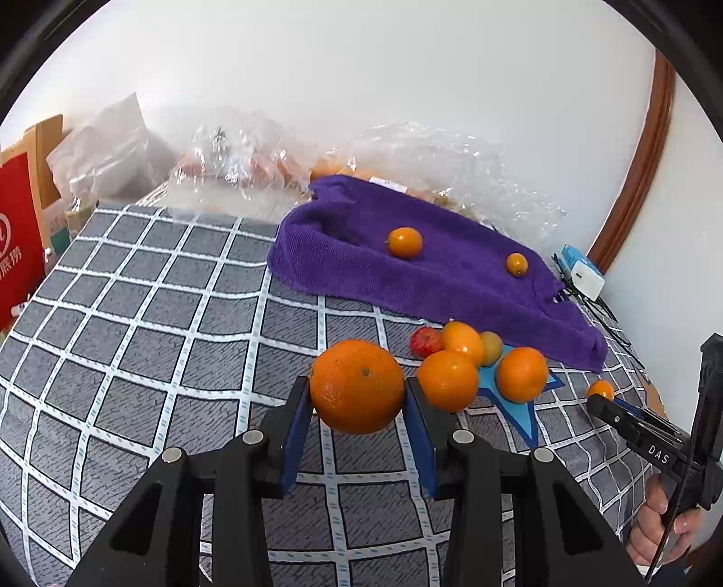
4 in — is the checked cloth @ (x=149, y=289) closer than that to the camera? no
7 in — is the orange @ (x=357, y=386) closer than that to the camera? yes
29 in — is the surface at (x=537, y=113) closer than that to the camera? yes
20 in — is the surface at (x=429, y=229) closer than that to the camera? yes
7 in — is the surface at (x=330, y=187) closer than that to the camera? no
